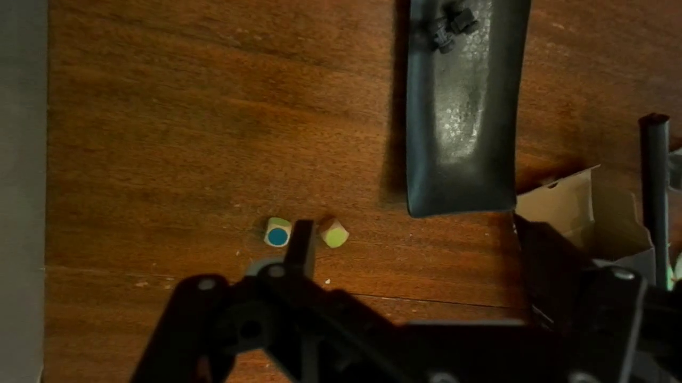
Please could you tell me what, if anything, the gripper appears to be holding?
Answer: Nothing that can be clearly seen
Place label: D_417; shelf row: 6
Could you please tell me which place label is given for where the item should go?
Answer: D_417
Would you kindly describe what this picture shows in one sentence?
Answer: A dark gripper reaches over a wooden surface with two small blocks, a dark curved tray holding small black pieces, and an open cardboard box.
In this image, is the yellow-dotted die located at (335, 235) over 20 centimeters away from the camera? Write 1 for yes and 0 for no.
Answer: 1
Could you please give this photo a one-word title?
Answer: Tabletop
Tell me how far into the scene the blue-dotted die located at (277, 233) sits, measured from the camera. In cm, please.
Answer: 32.3 centimeters
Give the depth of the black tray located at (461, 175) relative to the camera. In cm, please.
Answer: 34.5 centimeters
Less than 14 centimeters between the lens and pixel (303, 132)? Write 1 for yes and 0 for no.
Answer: 0
